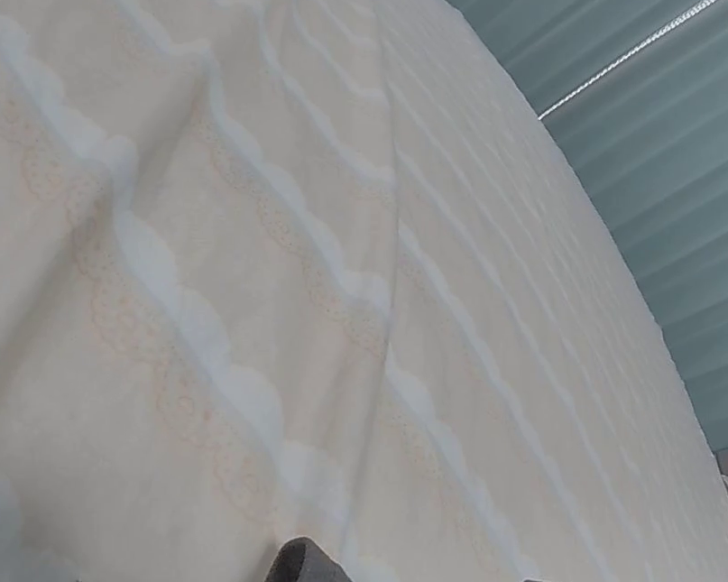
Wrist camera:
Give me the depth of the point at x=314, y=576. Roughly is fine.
10 cm

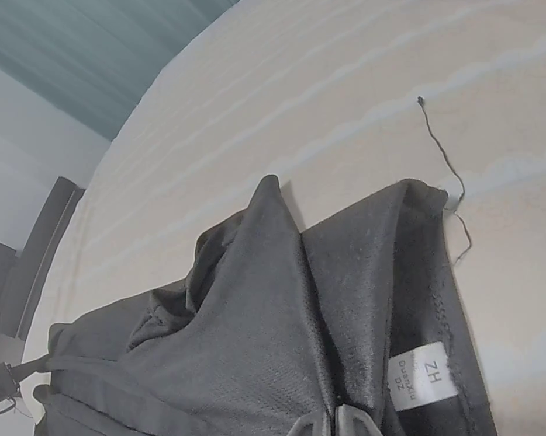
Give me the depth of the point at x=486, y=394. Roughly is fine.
8 cm

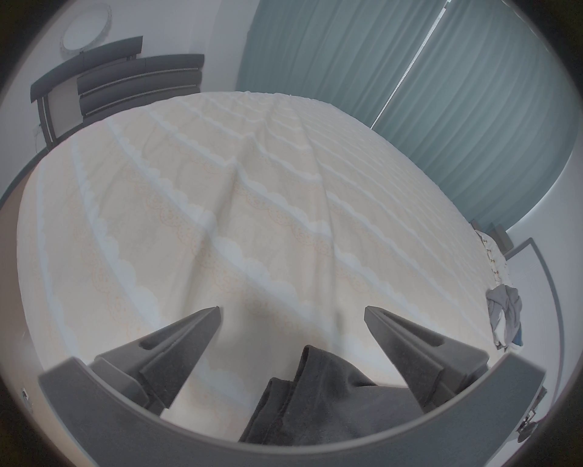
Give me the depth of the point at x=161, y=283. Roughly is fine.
9 cm

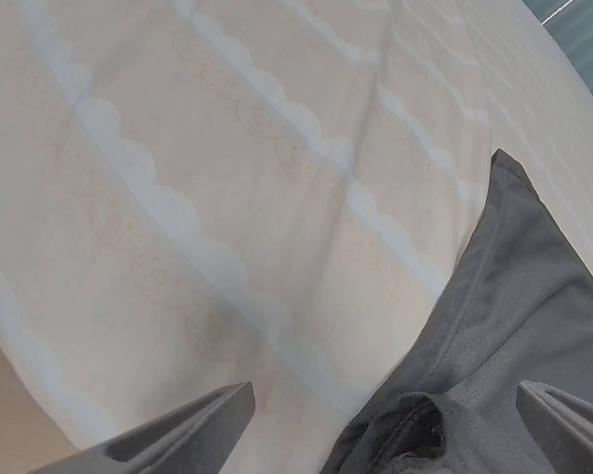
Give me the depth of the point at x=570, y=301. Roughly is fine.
17 cm

